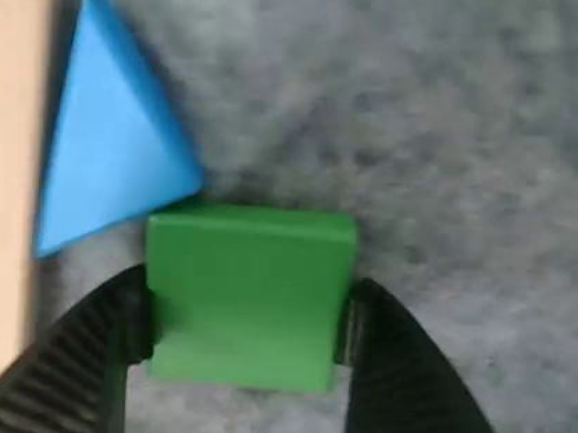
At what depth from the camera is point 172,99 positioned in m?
0.11

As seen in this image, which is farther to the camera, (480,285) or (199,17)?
(480,285)

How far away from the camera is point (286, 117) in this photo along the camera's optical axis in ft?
0.36

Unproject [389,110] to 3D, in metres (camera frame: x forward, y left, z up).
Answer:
(0.110, -0.017, 0.018)

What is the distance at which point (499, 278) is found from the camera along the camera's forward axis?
126 mm

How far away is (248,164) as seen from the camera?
114 mm

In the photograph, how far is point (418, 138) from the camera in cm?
11.2

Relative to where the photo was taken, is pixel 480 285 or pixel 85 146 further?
pixel 480 285

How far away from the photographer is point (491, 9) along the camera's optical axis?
0.333 ft

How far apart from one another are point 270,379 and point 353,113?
0.05m

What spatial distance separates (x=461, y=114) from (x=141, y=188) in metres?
0.06

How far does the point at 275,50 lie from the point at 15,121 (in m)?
0.04

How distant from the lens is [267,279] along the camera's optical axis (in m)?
0.11

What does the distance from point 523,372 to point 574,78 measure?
0.203 ft

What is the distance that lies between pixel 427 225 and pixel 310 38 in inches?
1.64

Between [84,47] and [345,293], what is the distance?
0.06 meters

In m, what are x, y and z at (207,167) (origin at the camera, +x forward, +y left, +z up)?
(0.114, 0.015, 0.009)

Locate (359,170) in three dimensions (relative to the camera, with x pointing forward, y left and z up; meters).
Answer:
(0.116, -0.013, 0.008)

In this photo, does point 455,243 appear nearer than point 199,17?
No

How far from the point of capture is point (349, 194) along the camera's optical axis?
118 mm

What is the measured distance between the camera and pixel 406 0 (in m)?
0.10
